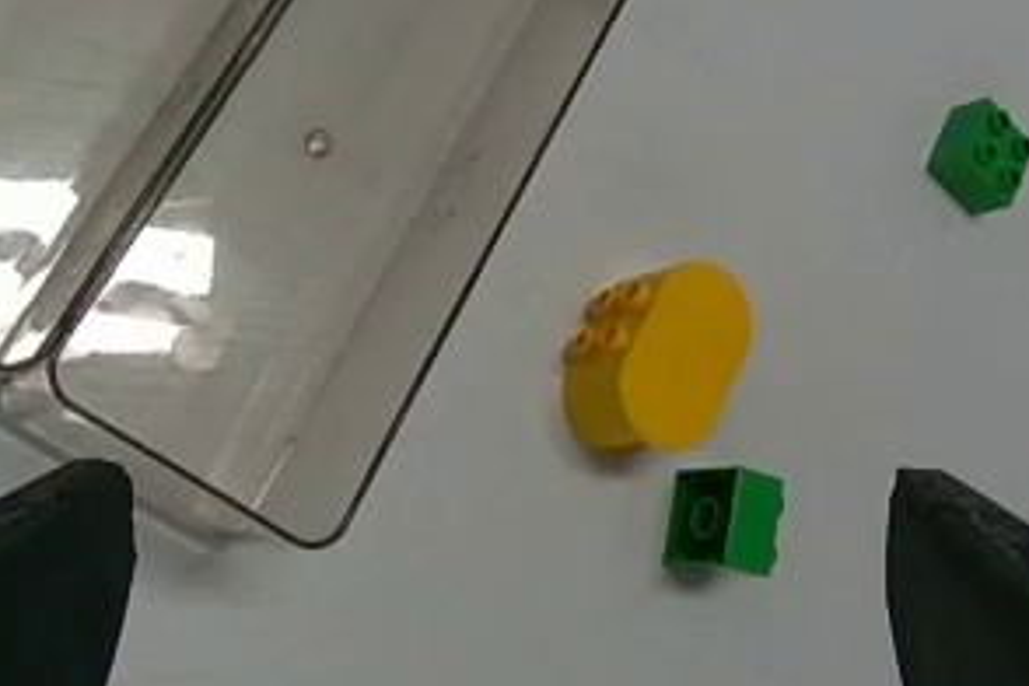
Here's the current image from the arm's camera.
Does the width of the green brick at (985, 152) fall short of 0.83in?
[A] No
[B] Yes
A
From the tray at (131, 33), is the green brick at (985, 152) down or up in the frame?
[A] down
[B] up
A
Could you check if the tray at (131, 33) is to the left or right of the green brick at (985, 152) in this image?
[A] left
[B] right
A
